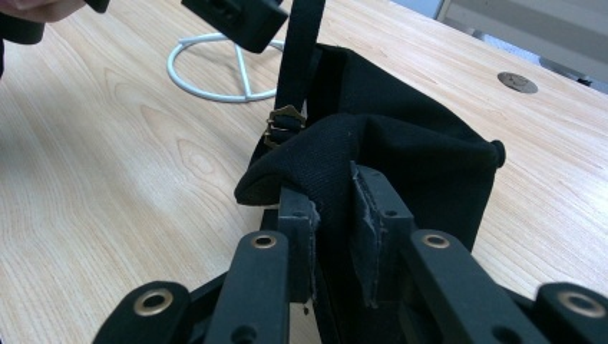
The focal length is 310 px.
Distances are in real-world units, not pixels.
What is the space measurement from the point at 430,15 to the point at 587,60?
0.58 meters

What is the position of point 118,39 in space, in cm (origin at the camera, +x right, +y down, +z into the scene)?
(-20.2, -14.4, 33.7)

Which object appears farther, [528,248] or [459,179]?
[528,248]

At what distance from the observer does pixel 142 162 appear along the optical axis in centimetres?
22.4

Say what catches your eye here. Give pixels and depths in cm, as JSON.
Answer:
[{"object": "brass buckle", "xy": [283, 123], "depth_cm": 17.2}, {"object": "cap", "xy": [416, 165], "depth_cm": 13.6}]

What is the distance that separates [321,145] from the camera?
100 mm

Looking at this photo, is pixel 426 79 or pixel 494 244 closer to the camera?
pixel 494 244

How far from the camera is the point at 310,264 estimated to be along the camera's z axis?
0.260 ft

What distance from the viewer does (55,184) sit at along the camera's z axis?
0.20 metres

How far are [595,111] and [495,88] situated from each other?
0.381ft

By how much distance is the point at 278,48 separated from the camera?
36.5cm

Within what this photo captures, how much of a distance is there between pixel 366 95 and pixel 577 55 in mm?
1366

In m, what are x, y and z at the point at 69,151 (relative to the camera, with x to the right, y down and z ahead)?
(-0.168, -0.015, 0.222)

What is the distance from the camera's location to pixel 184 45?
0.34m

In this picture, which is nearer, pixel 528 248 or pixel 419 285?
pixel 419 285

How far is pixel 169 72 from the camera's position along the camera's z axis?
300 mm

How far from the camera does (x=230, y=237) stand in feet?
0.63

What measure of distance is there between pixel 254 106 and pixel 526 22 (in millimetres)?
1324
